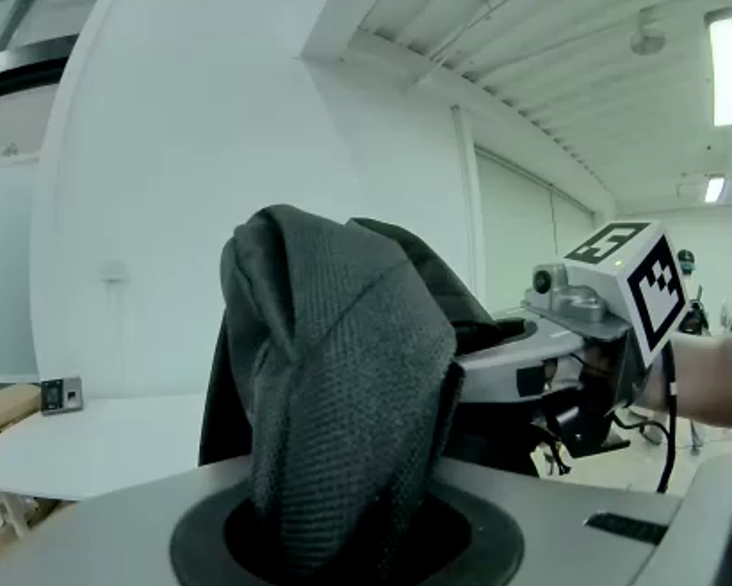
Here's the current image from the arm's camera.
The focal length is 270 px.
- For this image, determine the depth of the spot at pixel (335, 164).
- I'd estimate 126.3 centimeters.
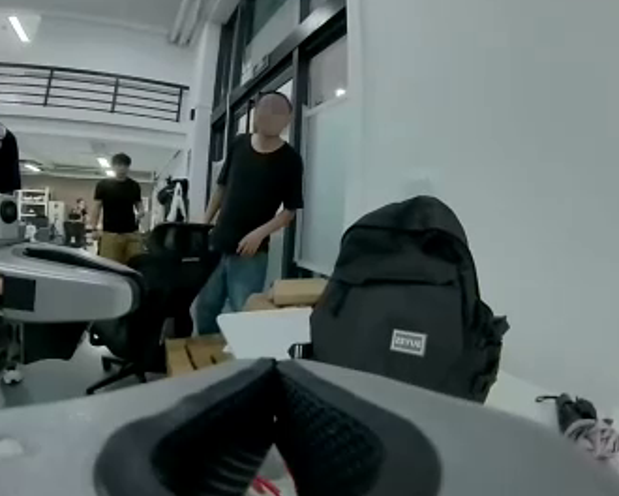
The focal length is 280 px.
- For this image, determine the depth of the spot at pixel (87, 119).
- I'd estimate 360.3 centimeters.
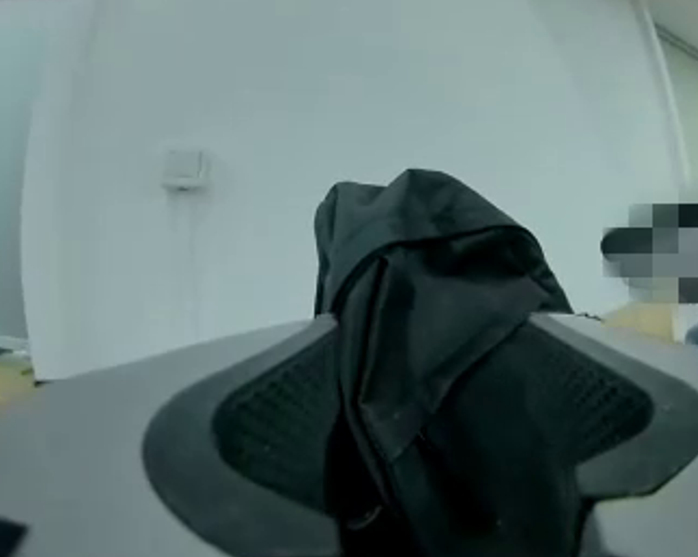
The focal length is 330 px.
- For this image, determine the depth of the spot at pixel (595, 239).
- I'd estimate 90.8 centimeters.
